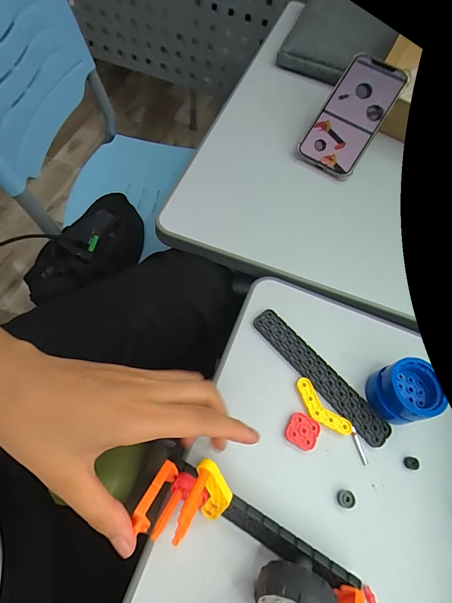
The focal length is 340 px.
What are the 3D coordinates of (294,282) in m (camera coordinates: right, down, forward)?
(0.073, -0.020, 0.353)

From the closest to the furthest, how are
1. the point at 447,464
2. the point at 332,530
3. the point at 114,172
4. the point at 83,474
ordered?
the point at 83,474
the point at 332,530
the point at 447,464
the point at 114,172

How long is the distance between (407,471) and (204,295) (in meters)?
0.240

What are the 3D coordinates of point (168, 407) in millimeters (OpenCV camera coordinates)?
(-36, 65, 206)

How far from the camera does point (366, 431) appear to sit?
286 millimetres

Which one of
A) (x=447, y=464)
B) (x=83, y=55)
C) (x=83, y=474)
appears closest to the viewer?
(x=83, y=474)

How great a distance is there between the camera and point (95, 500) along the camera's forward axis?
195mm

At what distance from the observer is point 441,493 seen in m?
0.273

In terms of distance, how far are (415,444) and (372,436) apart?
1.60 inches

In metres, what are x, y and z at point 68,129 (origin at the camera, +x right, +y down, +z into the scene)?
(-0.636, -0.697, 1.356)

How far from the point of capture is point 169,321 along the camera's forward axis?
1.141 ft

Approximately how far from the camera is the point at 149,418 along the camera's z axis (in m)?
0.195

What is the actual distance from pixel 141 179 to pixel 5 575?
95.3 cm

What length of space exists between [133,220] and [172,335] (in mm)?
370

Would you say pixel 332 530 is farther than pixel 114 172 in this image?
No

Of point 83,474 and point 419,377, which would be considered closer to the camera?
point 83,474

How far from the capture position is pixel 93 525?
0.642 feet

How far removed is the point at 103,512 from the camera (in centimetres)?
19.6

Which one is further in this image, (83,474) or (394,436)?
(394,436)

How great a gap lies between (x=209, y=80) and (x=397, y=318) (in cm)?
121.0

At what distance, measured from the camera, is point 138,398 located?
20.2 cm

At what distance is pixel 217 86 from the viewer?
1.245 metres

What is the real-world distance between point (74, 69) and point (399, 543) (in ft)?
3.061
